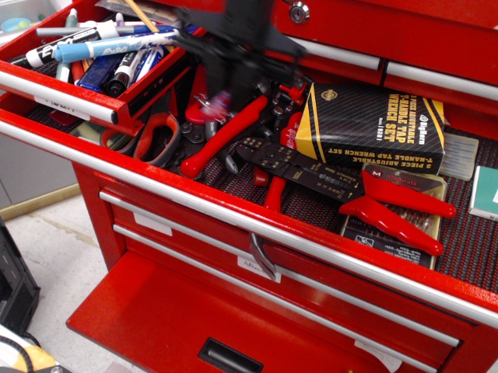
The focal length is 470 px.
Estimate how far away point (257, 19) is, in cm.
32.8
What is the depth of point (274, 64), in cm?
36.0
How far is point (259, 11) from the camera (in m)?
0.324
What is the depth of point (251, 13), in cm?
32.6
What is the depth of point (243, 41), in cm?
34.1
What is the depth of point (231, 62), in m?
0.364
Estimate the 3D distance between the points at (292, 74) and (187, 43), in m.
0.086
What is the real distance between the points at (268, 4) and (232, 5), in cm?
2.7
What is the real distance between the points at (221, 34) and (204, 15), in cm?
2.5
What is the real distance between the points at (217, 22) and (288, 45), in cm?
5.6
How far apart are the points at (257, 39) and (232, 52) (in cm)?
2.5
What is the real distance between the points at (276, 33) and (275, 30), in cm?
0.4
